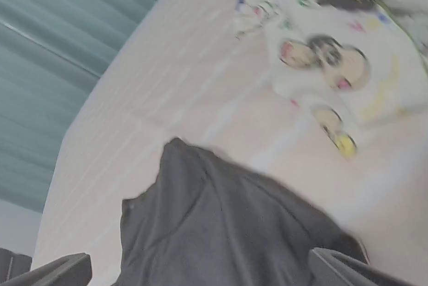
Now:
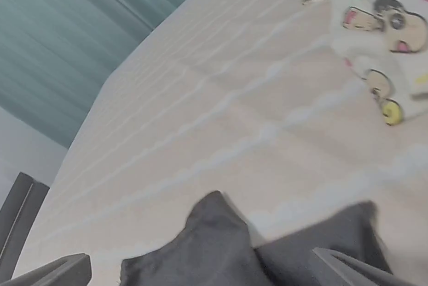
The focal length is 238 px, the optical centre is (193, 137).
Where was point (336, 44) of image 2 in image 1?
[279, 88]
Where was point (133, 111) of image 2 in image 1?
[99, 172]
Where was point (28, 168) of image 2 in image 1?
[4, 242]
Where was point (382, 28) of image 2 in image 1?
[320, 64]
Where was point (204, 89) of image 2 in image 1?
[163, 142]
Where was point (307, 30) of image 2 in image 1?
[248, 67]
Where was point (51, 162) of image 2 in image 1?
[27, 232]
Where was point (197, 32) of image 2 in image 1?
[143, 78]
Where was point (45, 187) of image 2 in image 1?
[26, 255]
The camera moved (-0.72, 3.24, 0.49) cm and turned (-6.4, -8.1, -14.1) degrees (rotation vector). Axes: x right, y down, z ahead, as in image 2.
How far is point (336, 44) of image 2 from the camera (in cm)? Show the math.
Match in image 1: (279, 88)
Lens distortion: too large to triangulate
Depth ~ 15.2 cm
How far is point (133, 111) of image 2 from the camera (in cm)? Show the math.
Match in image 1: (99, 172)
Lens distortion: too large to triangulate
Depth ~ 53.1 cm
